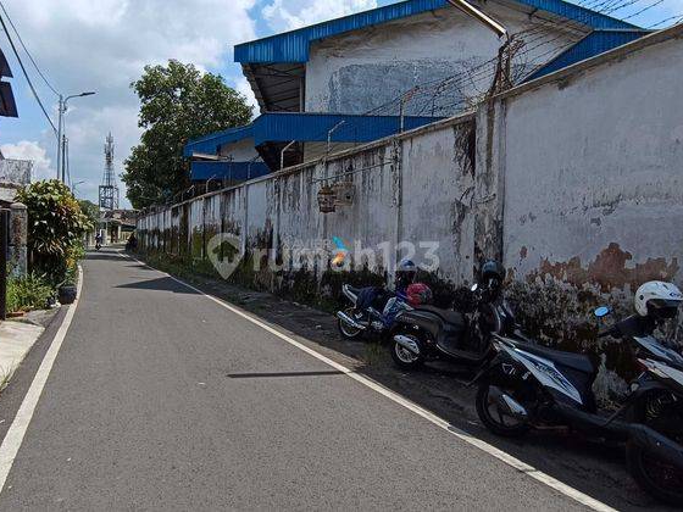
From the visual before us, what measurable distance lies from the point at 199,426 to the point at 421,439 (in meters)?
1.91

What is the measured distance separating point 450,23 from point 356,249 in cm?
1411

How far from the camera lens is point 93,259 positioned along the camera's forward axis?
40699 mm

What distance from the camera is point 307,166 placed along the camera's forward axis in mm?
16091

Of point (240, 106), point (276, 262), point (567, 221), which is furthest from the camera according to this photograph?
point (240, 106)

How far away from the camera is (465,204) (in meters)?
9.56

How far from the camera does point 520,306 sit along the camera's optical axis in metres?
8.10

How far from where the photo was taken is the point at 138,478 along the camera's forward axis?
423 centimetres

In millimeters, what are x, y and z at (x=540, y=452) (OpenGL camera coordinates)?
(1637, -1618, -5222)

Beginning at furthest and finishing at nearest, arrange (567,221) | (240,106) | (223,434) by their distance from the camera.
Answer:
(240,106) > (567,221) > (223,434)

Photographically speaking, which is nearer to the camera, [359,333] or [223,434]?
[223,434]

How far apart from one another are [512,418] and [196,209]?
2701cm

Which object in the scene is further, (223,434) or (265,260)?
(265,260)

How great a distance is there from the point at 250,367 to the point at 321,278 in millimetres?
7149

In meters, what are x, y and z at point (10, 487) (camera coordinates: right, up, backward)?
(-2.18, -1.52, -4.07)

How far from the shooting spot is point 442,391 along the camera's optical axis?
23.5 ft

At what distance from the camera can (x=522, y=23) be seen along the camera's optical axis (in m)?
23.8

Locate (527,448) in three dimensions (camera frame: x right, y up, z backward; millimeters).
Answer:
(1560, -1613, -5333)

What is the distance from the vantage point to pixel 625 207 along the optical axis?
20.9 ft

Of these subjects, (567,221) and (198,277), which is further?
(198,277)

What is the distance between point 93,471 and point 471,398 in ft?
13.3

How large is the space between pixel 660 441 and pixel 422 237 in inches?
267

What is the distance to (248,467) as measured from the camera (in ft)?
14.7
